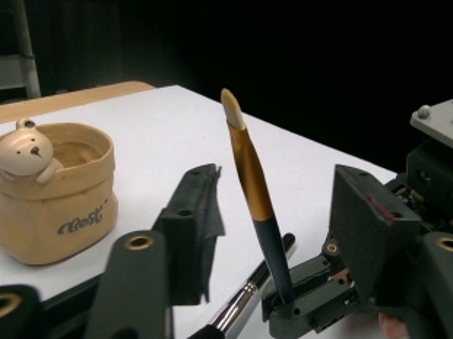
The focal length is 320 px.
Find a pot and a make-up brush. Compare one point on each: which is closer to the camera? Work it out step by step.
Pot: pixel (54, 197), depth ≈ 20.0 cm
Make-up brush: pixel (249, 168), depth ≈ 8.9 cm
Depths: 8.9 < 20.0
Closer: make-up brush
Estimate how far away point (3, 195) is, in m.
0.197
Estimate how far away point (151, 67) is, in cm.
121.5
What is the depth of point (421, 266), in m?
0.066
